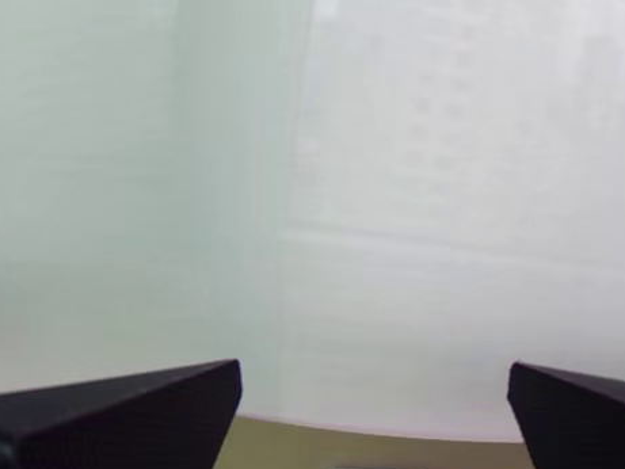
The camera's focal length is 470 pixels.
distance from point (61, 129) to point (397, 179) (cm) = 34.1
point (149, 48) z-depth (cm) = 38.7
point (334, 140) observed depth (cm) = 41.4
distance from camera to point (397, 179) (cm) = 42.4
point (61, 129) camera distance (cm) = 42.1
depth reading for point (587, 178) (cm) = 40.6
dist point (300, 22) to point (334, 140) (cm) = 11.0
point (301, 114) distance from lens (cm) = 40.7
